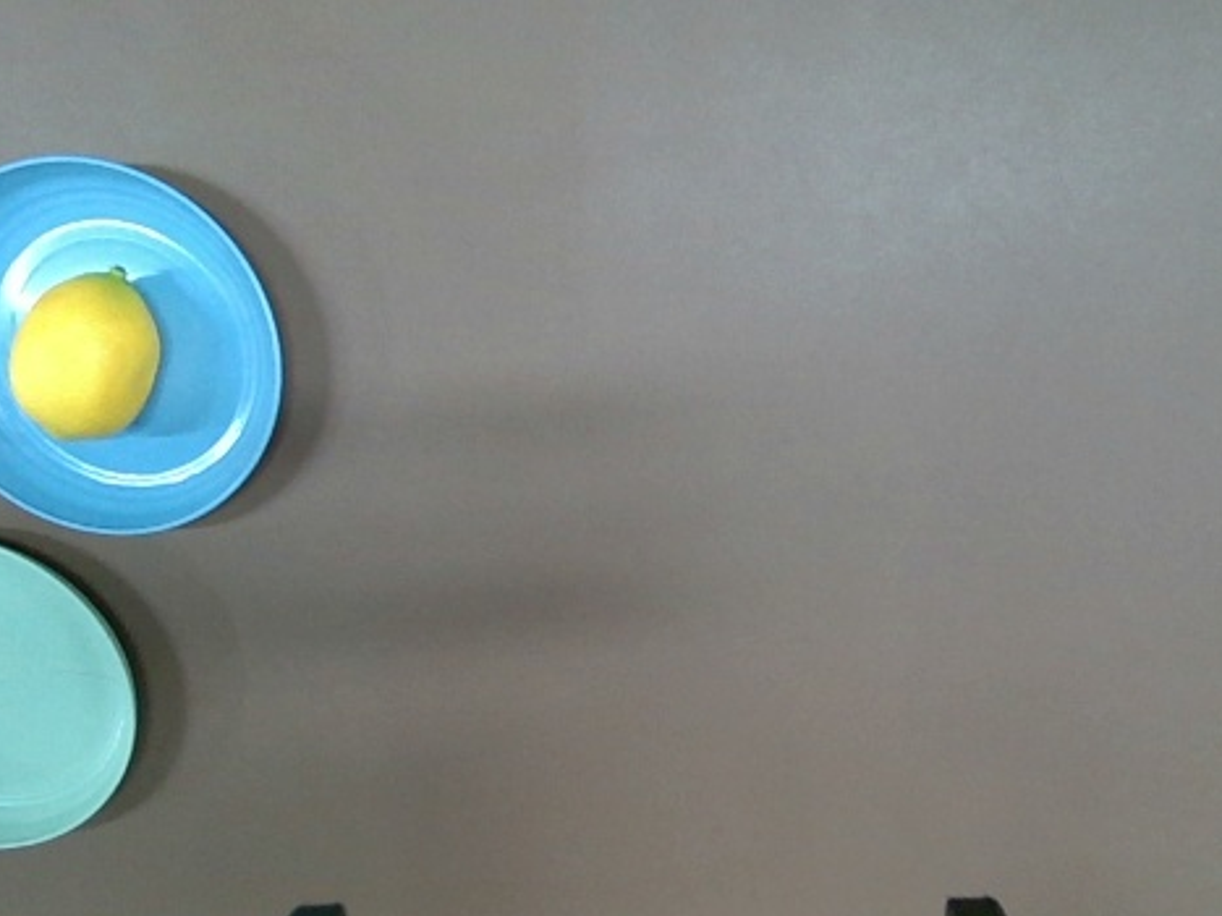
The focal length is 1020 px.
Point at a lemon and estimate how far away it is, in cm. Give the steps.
Position in the image: (87, 346)
Endpoints: (68, 280), (101, 436)
Apparent size = √((101 - 68)² + (436 - 280)²) = 159 px
Actual size ≈ 7.9 cm
Depth = focal length · actual size / apparent size = 1020 · 7.9 / 159 = 50.7 cm
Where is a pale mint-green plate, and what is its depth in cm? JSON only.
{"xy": [6, 687], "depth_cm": 59.7}
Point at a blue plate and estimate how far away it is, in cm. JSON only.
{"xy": [40, 221], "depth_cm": 52.9}
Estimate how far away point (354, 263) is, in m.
0.543
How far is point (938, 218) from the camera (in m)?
0.535
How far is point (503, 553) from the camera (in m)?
0.583
